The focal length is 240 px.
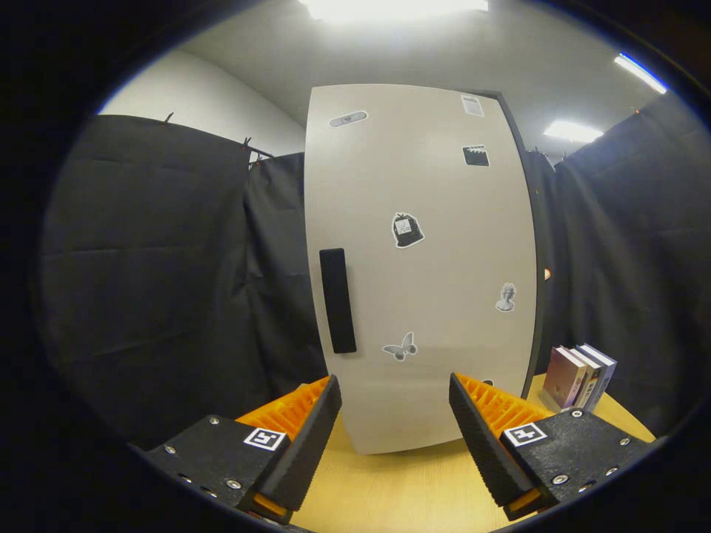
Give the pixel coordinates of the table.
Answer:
(398, 488)

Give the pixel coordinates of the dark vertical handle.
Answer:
(337, 300)

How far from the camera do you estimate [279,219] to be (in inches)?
44.80

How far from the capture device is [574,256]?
0.861 meters

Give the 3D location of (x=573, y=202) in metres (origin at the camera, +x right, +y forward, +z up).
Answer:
(1.124, 0.855, 0.420)

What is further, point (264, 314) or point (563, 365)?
point (264, 314)

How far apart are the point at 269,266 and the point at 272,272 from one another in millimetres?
38

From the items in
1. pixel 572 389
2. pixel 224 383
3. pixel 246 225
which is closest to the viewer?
pixel 572 389

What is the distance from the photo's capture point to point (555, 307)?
887 millimetres

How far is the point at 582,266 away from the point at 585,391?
0.843 meters

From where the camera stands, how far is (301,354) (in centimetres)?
99.7

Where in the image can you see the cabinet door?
(427, 259)

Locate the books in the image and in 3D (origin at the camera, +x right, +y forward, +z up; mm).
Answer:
[579,377], at (517, 327, -307)

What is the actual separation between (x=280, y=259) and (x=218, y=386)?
70.6 centimetres

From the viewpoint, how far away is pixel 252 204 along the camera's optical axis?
1119 millimetres

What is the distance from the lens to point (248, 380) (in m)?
0.909

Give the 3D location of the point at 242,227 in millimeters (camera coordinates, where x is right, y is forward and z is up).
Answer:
(-570, 1112, 223)

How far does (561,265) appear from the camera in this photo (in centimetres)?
91.7

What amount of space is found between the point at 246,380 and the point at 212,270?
22.29 inches

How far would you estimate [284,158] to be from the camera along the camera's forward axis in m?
1.285

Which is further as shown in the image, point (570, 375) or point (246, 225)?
point (246, 225)
